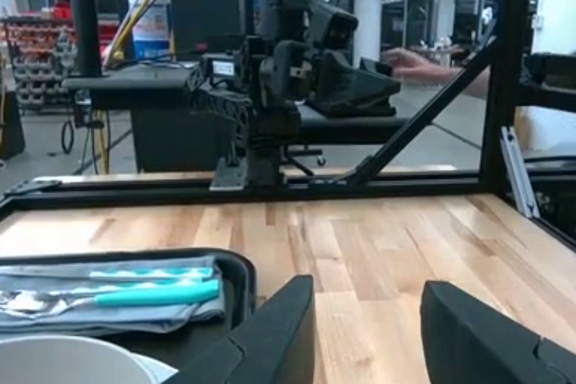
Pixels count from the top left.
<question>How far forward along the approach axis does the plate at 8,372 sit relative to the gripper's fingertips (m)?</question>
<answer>~0.130 meters</answer>
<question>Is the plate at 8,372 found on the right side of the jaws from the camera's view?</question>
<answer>no</answer>
